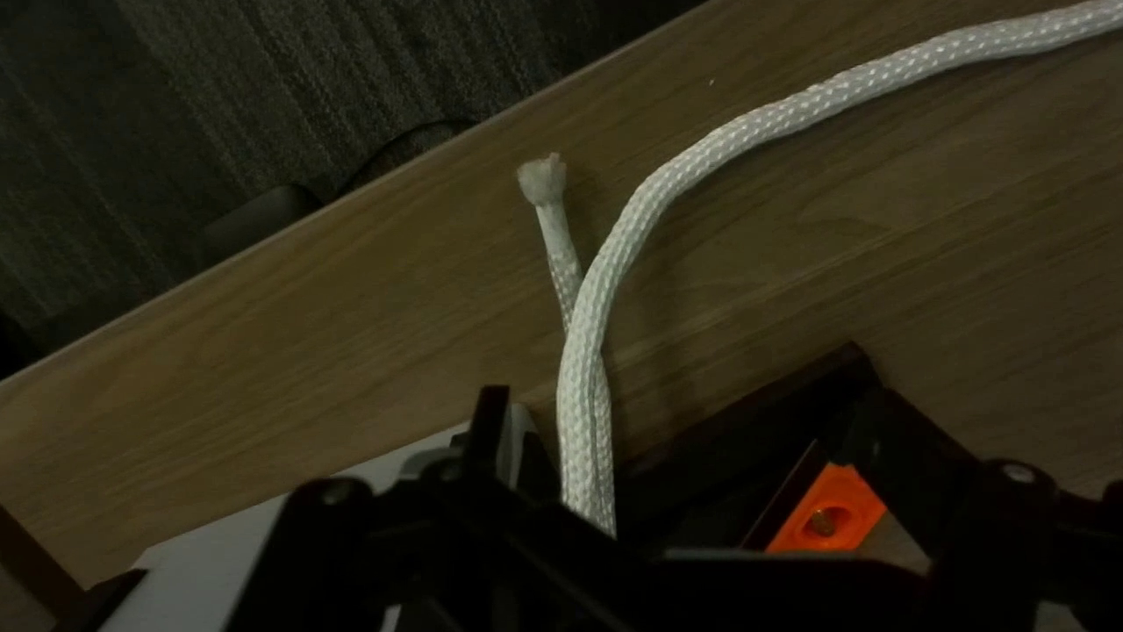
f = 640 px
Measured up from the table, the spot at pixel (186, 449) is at zero centimetres.
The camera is twenty-eight centimetres above the table.
